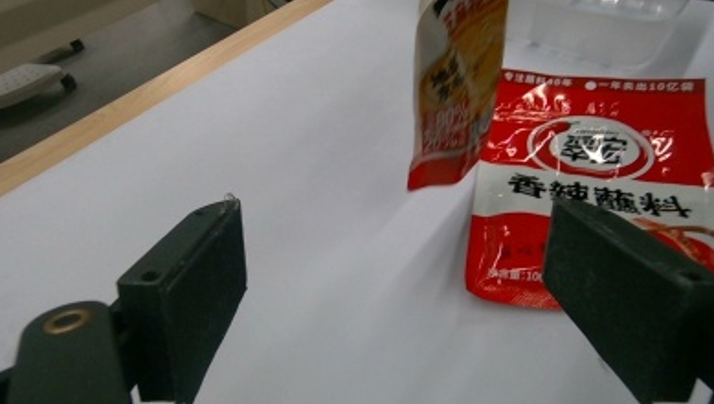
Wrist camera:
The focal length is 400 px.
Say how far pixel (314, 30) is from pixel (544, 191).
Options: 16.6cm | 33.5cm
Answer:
33.5cm
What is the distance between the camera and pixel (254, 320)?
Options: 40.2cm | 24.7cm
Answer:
24.7cm
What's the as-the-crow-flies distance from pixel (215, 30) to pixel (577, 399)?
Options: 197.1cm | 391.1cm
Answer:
197.1cm
